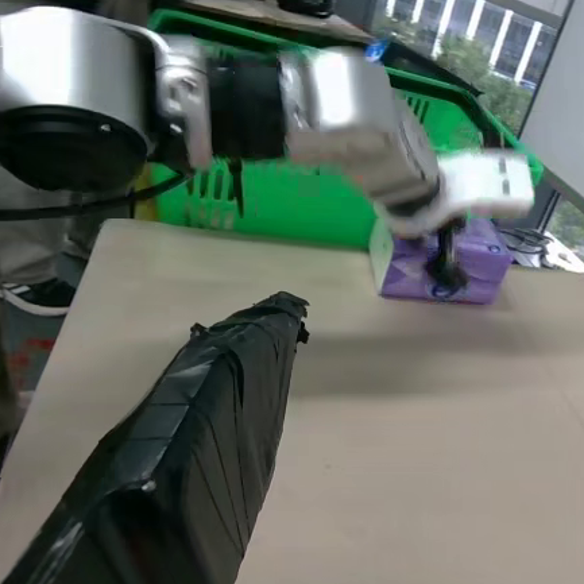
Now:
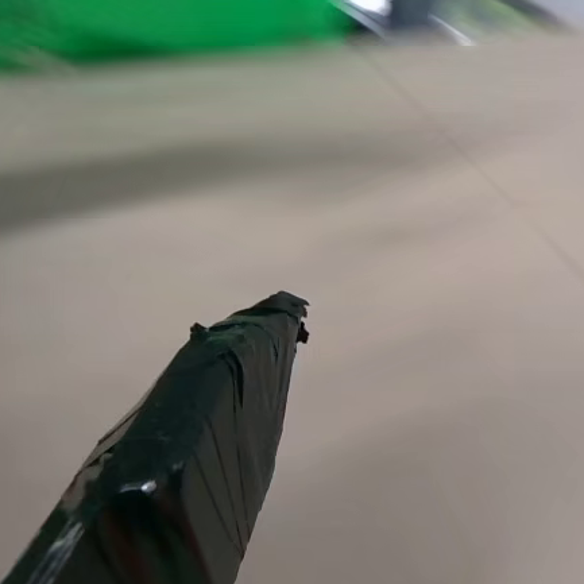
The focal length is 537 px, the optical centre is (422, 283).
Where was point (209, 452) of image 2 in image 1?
on the gripper
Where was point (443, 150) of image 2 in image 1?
[552, 377]
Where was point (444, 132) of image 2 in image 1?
[555, 358]
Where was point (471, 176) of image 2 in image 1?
[578, 412]
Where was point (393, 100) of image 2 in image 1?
[508, 313]
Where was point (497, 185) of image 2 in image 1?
out of view
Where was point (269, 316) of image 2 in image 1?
on the gripper
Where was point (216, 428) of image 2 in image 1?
on the gripper
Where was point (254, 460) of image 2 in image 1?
on the gripper
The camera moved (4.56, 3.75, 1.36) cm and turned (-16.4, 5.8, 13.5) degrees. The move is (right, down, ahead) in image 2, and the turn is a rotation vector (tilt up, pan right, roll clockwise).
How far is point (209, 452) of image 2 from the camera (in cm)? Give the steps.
Match in image 1: it moves with the camera, so can't triangulate
Depth ≈ 6.0 cm
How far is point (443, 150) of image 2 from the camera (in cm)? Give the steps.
Match in image 1: (552, 377)
Lens distortion: small
Without the rotation = (552, 377) rotated by (16.4, -5.8, -13.5) degrees = (496, 197)
Disparity in x = 496 − 443 = 53 px
Pixels from centre = 496 − 422 = 74 px
Depth = (focal length × move right − pixels from centre × move ahead) / disparity = (537 × 4.56 − 74 × 1.36) / 53 = (2448.72 − 100.64) / 53 = 2348.08 / 53 = 44.3 cm
